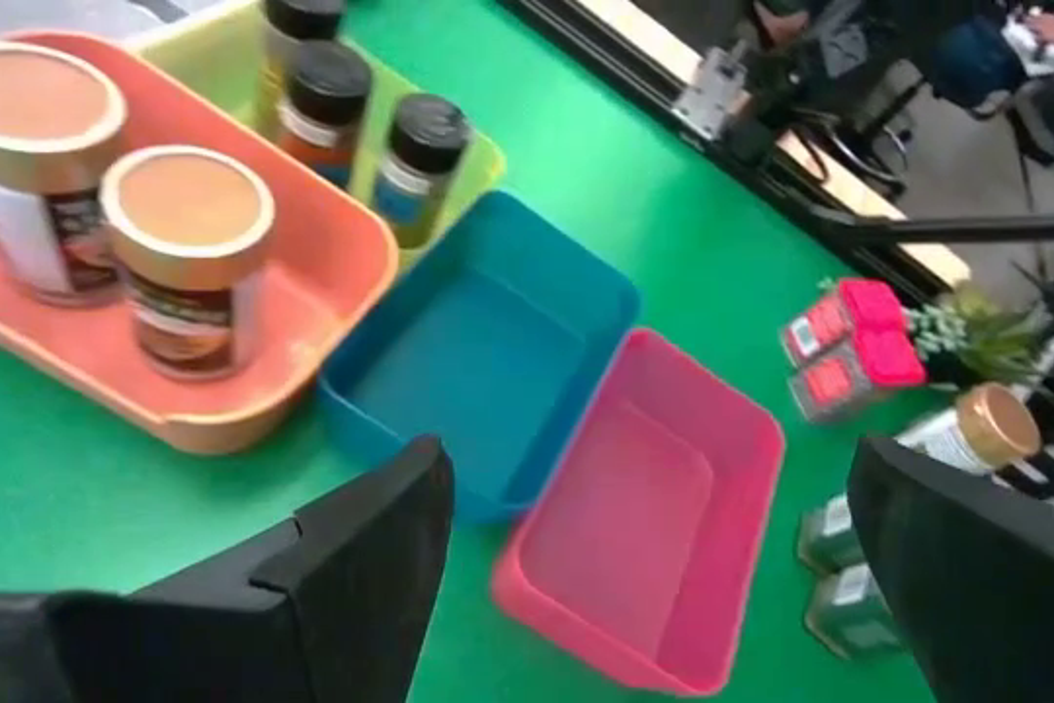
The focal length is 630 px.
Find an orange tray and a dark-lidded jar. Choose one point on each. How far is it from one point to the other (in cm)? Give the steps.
Orange tray: at (332, 270), depth ≈ 36.8 cm
Dark-lidded jar: at (432, 133), depth ≈ 35.2 cm
Difference across the image ≈ 9.7 cm
Depth difference = 36.8 - 35.2 = 1.6 cm
Distance = sqrt(difference across the image^2 + depth difference^2) = sqrt(9.7^2 + 1.6^2) = 9.8 cm
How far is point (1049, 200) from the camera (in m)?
3.60
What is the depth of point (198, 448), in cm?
30.1
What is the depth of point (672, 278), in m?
0.55
